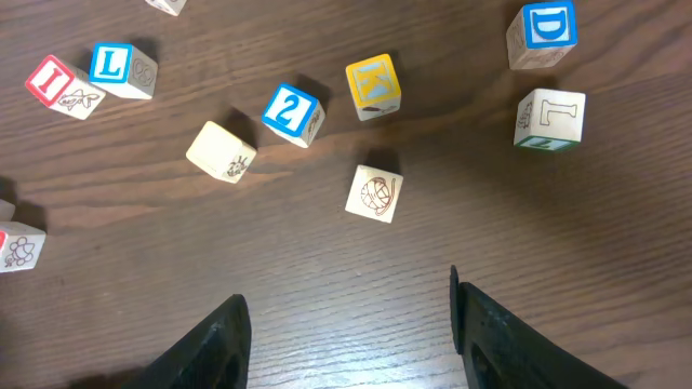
What left/right and up/down correction puts the drawing-faced cube at pixel x=123, y=69 dead ahead of the jaws? (in centimeters) Answer: left 15.7 centimeters, then up 4.8 centimeters
For this image, determine the depth of the drawing-faced cube at pixel x=123, y=69. (in centimeters) Answer: 24.7 centimeters
How far should you strafe to line up with the pale-topped wooden cube at pixel x=220, y=152? (in centimeters) Answer: left 8.3 centimeters
Would the hand remain short of the pale-topped wooden cube at pixel x=220, y=152 following a 9.4 centimeters forward move along its axis? Yes or no? Answer: yes
